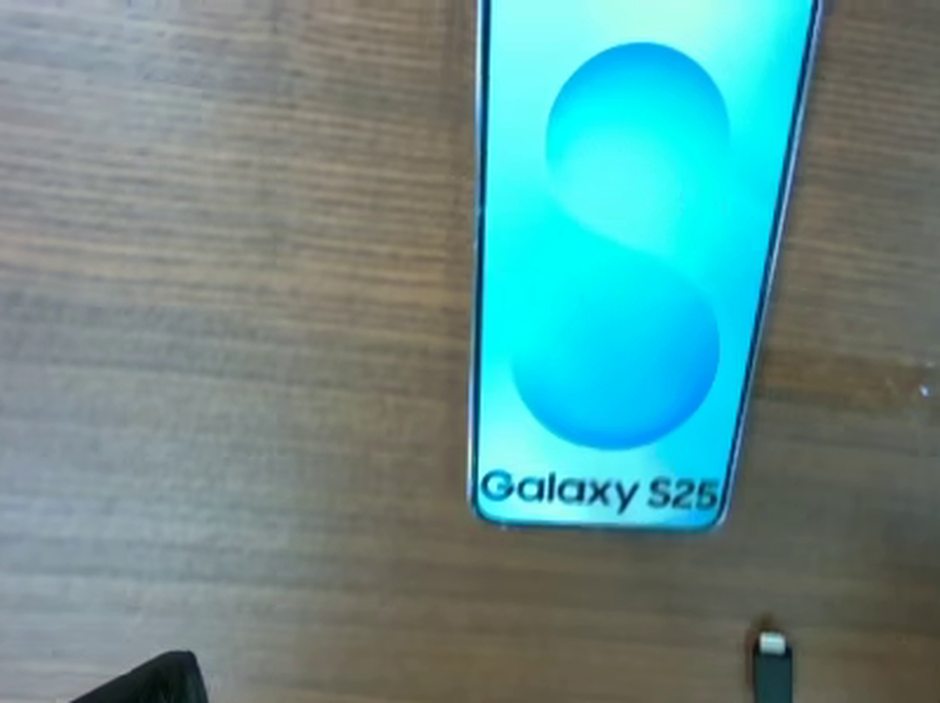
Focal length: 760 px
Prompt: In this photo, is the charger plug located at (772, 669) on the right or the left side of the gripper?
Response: right

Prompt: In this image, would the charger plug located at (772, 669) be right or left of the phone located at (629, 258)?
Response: right

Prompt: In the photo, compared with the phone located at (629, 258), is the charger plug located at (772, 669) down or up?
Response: down

